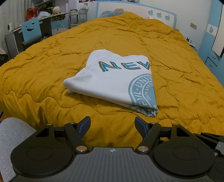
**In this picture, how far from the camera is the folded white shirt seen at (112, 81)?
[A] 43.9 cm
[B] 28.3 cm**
B

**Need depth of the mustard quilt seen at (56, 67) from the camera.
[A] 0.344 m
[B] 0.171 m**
A

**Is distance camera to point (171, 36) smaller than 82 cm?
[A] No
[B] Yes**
A

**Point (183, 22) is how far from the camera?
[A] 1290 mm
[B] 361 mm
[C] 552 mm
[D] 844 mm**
A

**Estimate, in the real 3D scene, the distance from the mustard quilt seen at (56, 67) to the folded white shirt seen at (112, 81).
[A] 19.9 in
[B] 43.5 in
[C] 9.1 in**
C

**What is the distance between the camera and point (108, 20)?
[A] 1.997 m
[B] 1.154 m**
B

